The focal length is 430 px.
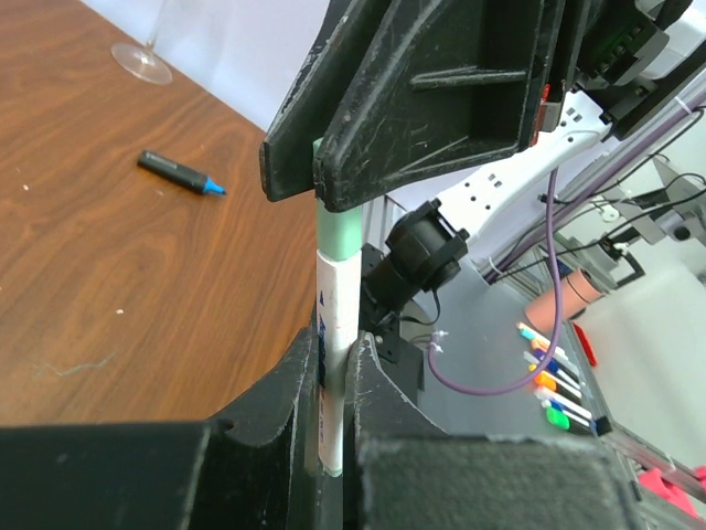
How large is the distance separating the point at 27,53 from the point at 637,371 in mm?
2806

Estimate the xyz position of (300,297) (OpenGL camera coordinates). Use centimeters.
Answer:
(-6.8, -3.3, -49.0)

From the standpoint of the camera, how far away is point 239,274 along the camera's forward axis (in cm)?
45.5

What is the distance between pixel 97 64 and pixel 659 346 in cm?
276.9

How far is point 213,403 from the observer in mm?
343

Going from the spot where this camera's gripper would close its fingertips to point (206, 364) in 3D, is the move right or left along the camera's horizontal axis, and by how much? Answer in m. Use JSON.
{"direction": "left", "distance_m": 0.121}

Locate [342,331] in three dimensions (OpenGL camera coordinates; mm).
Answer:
(-5, -19, -131)

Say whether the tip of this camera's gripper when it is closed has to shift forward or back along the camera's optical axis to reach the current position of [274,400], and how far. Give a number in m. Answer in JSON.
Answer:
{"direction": "back", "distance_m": 0.062}

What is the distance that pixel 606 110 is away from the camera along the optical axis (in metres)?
0.442

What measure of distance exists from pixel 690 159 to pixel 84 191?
1036 mm

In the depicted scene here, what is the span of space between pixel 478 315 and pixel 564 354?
0.229 m

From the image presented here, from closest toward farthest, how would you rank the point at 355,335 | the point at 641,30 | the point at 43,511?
the point at 43,511 < the point at 355,335 < the point at 641,30

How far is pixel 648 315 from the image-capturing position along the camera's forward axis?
2504mm

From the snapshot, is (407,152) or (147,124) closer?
(407,152)

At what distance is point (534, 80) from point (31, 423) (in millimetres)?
326

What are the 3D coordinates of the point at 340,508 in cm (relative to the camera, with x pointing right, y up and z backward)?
(-1.6, -19.6, -34.8)

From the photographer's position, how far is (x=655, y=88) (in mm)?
415

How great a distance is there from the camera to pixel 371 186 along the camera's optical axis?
0.329ft

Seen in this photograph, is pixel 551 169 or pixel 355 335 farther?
pixel 551 169

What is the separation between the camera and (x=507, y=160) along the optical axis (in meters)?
0.465

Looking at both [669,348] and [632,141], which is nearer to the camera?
[632,141]

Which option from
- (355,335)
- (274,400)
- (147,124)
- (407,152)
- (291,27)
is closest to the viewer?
(274,400)

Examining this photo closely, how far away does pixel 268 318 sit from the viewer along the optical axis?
439mm

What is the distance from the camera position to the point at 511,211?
2.593ft

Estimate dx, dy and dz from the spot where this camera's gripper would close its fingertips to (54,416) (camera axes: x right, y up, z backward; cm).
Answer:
(-18.7, -7.0, -12.4)

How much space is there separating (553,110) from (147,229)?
38.9 centimetres

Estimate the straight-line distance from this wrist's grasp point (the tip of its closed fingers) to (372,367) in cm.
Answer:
4.2
